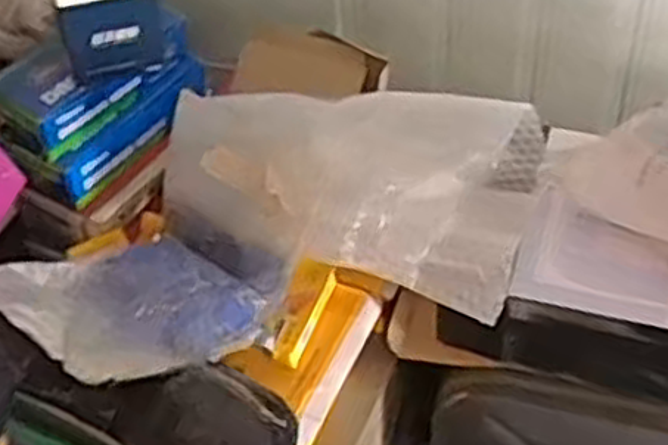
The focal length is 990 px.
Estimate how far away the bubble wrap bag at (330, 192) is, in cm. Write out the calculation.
Opposite edges: (175, 115), (530, 219)
Real size ~ 29.9 cm
Size in pixels = sqrt((530 - 175)**2 + (219 - 115)**2) = 370 px
Depth = focal length * real size / size in pixels = 990 * 29.9 / 370 = 80.0 cm
